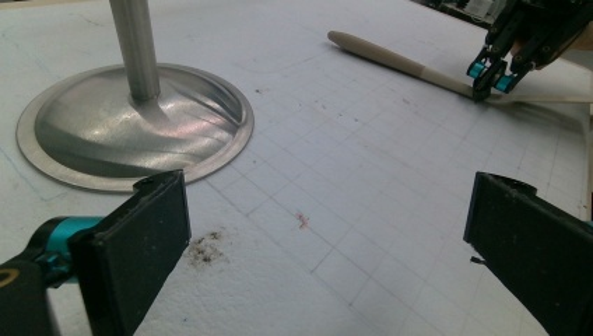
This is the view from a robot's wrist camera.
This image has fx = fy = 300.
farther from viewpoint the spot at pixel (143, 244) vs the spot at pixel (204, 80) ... the spot at pixel (204, 80)
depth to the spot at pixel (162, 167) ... 19 centimetres
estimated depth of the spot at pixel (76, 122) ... 20 centimetres
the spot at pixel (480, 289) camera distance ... 17 centimetres
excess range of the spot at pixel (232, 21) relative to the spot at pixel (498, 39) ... 6 centimetres
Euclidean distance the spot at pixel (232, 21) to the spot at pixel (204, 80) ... 16 centimetres
